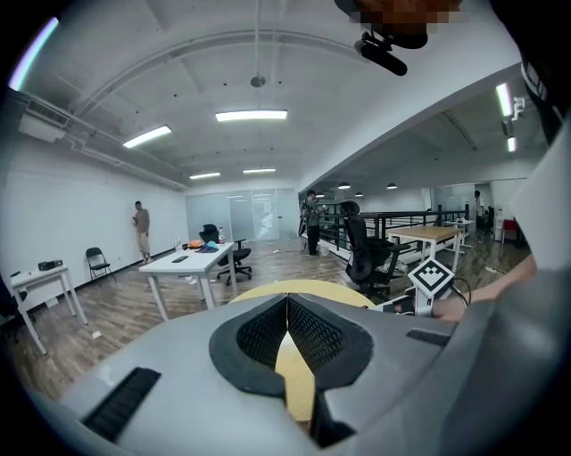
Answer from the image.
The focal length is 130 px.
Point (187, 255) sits 1.13m from the camera.
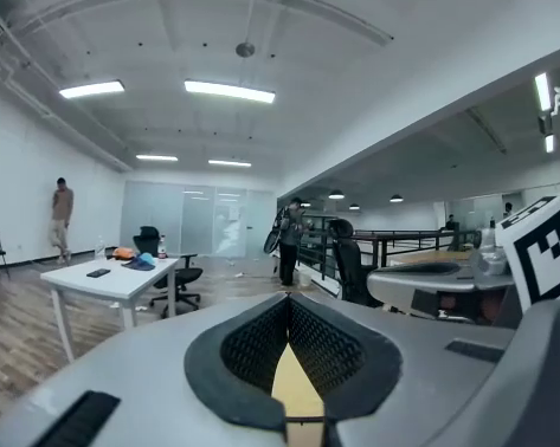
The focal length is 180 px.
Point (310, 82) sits 2.62m from the camera.
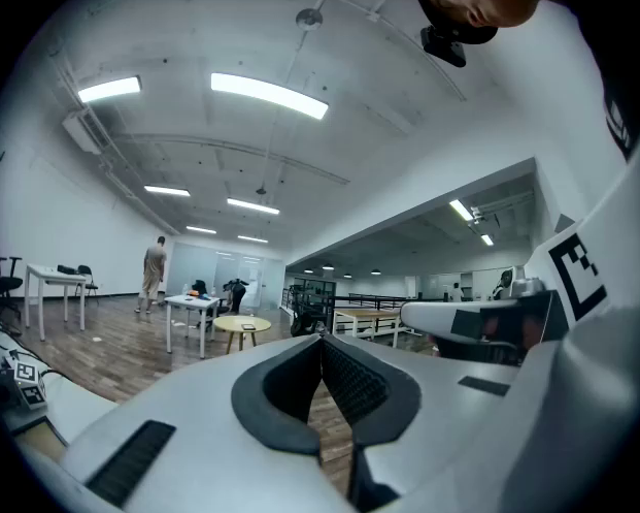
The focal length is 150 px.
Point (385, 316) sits 2.75m from the camera.
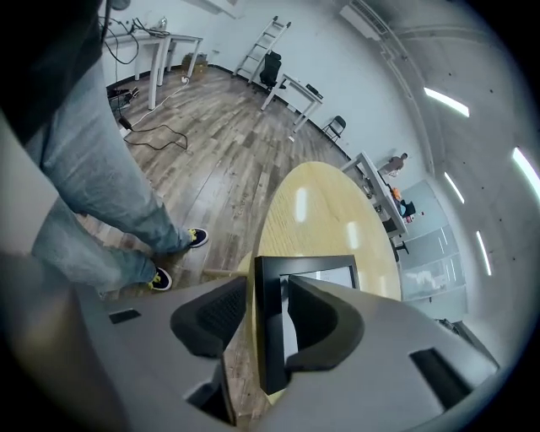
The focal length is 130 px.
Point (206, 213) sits 0.81m from the camera.
